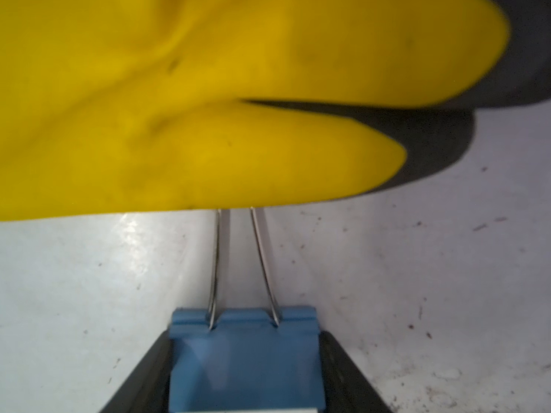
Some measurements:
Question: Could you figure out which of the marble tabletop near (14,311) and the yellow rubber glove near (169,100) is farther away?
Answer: marble tabletop

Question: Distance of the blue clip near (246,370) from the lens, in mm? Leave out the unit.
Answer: 83

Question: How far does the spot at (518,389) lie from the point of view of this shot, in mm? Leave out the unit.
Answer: 117

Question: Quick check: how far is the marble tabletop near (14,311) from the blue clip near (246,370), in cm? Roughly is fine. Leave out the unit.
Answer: 9

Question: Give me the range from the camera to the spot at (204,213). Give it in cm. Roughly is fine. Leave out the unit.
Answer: 7

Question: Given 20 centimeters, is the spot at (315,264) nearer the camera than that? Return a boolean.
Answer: true

